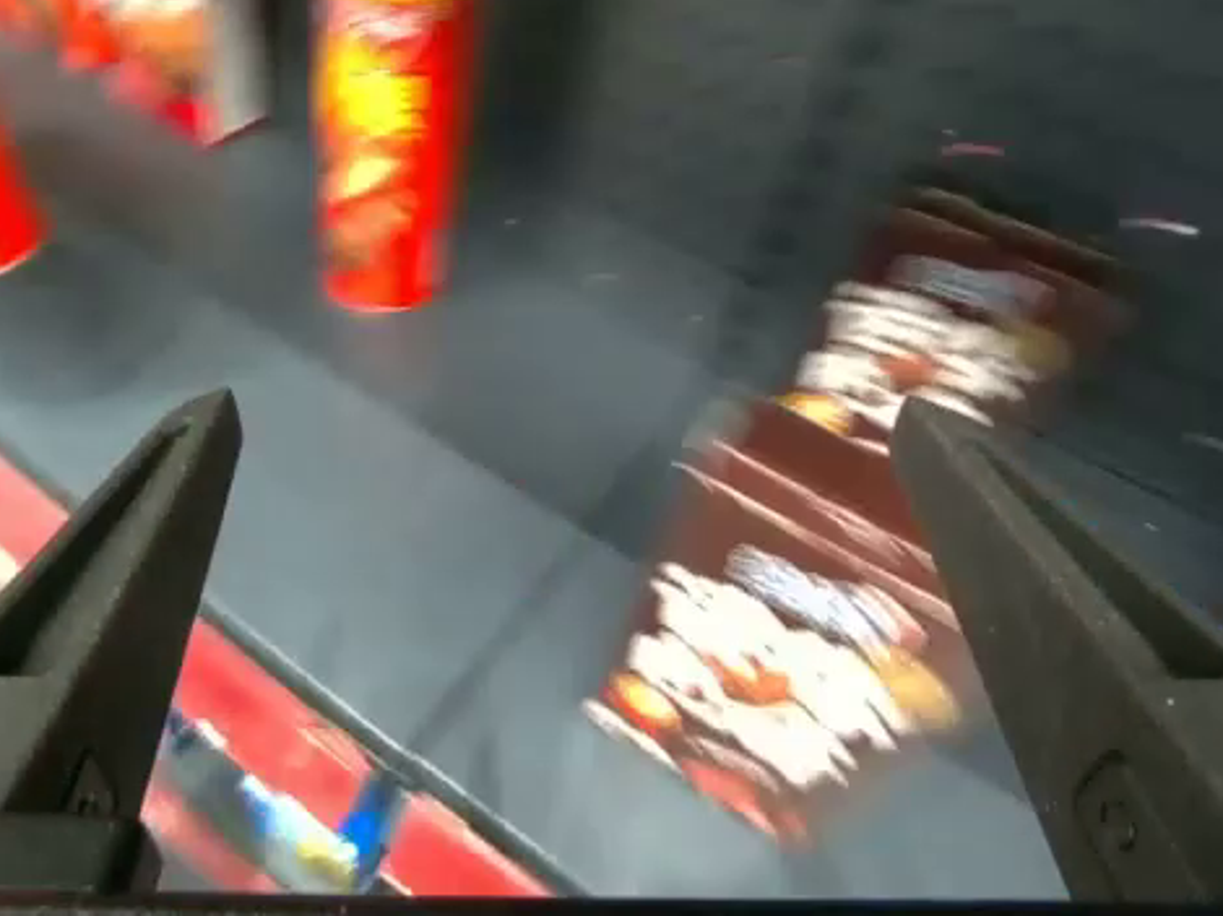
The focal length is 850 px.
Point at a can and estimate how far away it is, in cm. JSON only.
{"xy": [396, 35], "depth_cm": 36.8}
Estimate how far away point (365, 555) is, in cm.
37.4
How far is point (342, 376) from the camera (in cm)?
44.2
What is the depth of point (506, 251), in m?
0.52
